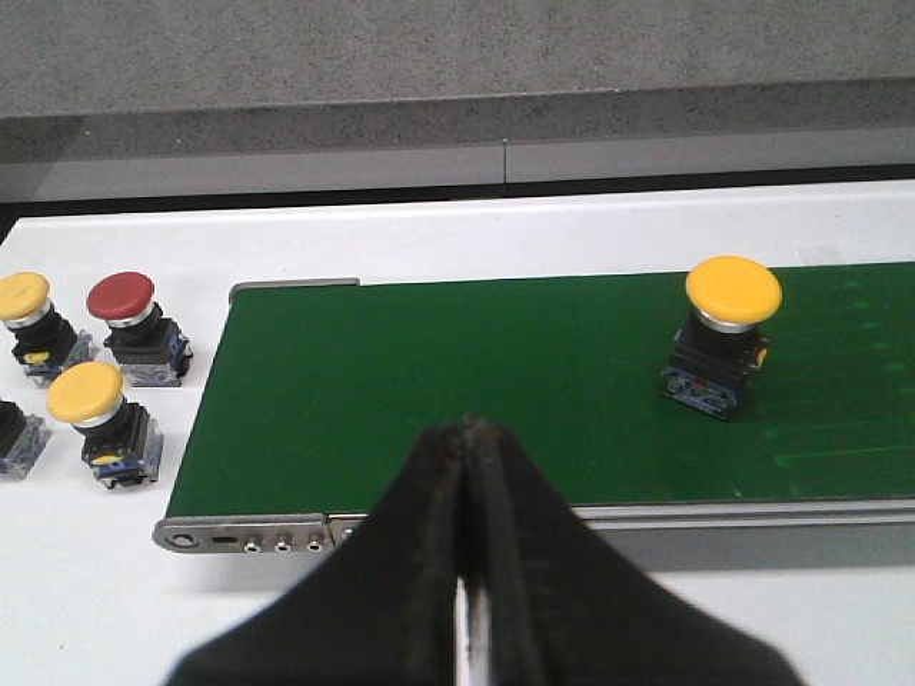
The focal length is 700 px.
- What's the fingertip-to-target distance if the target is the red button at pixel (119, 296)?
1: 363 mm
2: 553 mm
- 1
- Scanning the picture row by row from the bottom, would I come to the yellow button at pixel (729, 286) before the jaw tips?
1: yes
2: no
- 2
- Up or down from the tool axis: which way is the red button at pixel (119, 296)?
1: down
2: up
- 1
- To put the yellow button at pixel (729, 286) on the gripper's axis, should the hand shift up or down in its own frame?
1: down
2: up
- 1
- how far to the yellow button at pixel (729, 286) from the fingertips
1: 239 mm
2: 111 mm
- 1
